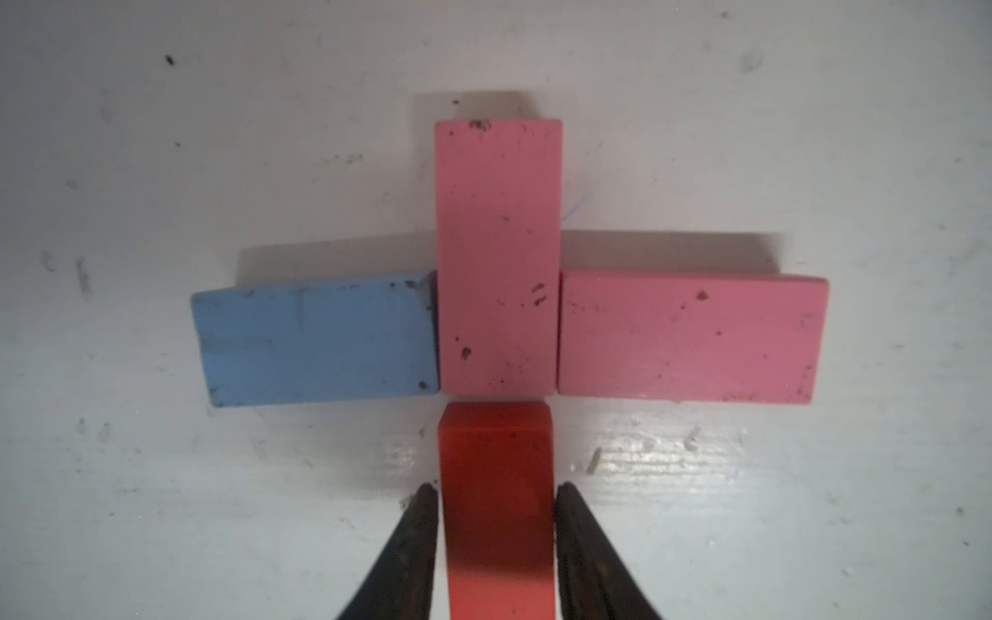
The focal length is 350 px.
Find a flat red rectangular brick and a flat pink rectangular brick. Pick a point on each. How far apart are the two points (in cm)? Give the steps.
Flat red rectangular brick: pixel (496, 446), depth ≈ 8.5 cm
Flat pink rectangular brick: pixel (496, 253), depth ≈ 7.9 cm
Offset in the image plane ≈ 4.4 cm
Depth offset = 8.5 - 7.9 = 0.6 cm
Distance = sqrt(offset in the image plane^2 + depth offset^2) = sqrt(4.4^2 + 0.6^2) = 4.4 cm
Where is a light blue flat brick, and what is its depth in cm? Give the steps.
Position in the image: (316, 340)
Edge pixels: (200, 350), (436, 332)
Span in the image = sqrt((436 - 200)^2 + (350 - 332)^2) = 237 px
Physical span ≈ 5.9 cm
Distance from the camera = focal length * physical span / span in the image = 350 * 5.9 / 237 = 8.7 cm
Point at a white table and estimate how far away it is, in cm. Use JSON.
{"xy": [751, 509], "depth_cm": 10.2}
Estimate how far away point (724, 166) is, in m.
0.086
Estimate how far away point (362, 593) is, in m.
0.062
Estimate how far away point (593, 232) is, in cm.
9.1
